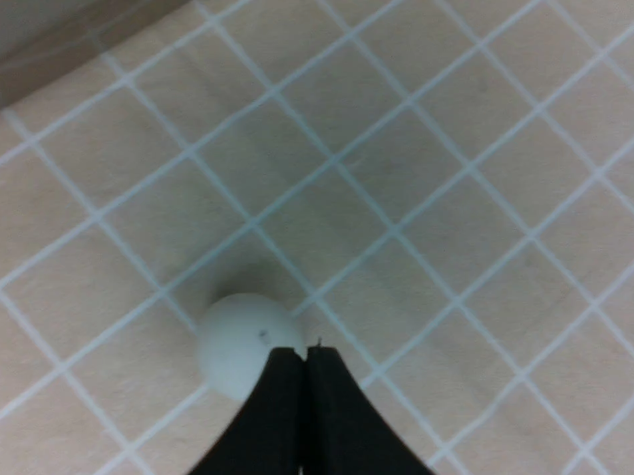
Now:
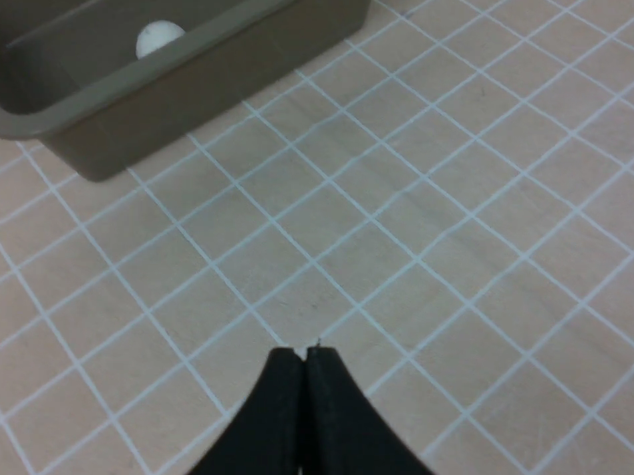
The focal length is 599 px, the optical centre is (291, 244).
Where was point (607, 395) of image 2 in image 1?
out of view
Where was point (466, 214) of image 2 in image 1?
[449, 300]
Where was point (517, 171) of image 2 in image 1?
[523, 232]
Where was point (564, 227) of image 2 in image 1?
[575, 332]
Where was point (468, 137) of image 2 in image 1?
[460, 165]
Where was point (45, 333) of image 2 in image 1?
out of view
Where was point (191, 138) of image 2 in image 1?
[12, 120]
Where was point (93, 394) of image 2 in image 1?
out of view
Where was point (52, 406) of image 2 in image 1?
out of view
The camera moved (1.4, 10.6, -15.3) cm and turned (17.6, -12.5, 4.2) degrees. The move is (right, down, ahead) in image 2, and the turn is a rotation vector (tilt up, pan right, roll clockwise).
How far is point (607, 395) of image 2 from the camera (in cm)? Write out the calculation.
In image 1: out of view, so can't triangulate
Depth by eye ≈ 29.9 cm
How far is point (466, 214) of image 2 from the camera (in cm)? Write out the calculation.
In image 1: (449, 300)
Lens distortion: small
With the camera's turn undone = (449, 300) rotated by (-17.6, 12.5, -4.2) degrees = (633, 493)
Shift in y = 493 - 214 = 279 px
Pixels from centre = 493 - 244 = 249 px
Depth = (focal length × move down - pixels from centre × move ahead) / shift = (599 × 10.6 - 249 × (-15.3)) / 279 = (6349.4 - (-3809.7)) / 279 = 10159.1 / 279 = 36.4 cm
